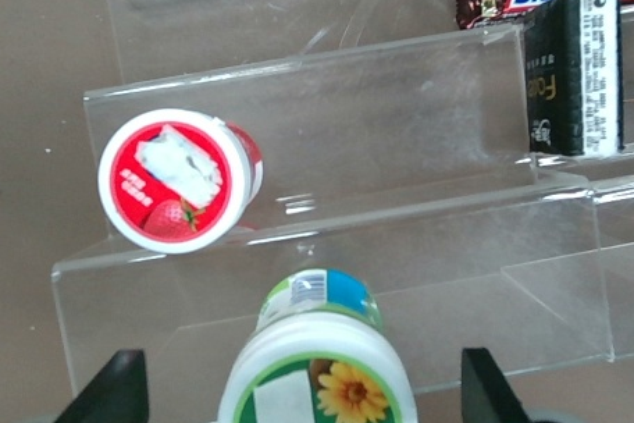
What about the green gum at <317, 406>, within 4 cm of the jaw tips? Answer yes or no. yes
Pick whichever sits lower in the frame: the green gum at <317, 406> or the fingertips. the green gum at <317, 406>
